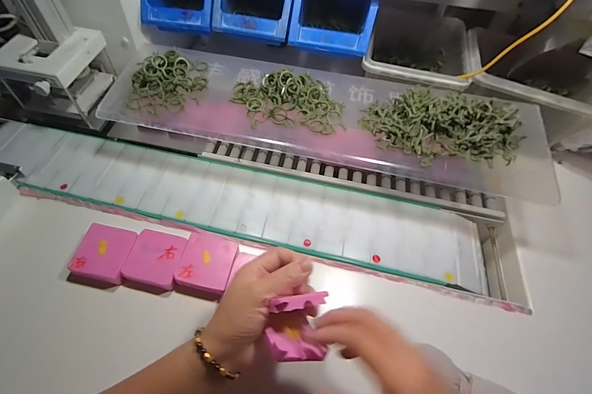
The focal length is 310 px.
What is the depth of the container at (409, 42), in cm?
53.9
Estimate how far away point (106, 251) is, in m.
0.40
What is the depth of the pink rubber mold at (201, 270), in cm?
40.2
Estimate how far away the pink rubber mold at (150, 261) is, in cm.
40.5
